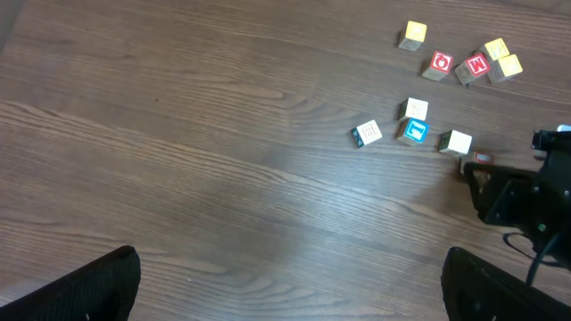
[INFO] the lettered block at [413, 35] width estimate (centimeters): 3.7
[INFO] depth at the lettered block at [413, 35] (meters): 0.450
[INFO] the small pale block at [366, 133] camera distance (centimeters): 42.8
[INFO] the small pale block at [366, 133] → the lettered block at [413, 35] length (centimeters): 17.7
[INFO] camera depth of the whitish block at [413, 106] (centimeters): 43.5
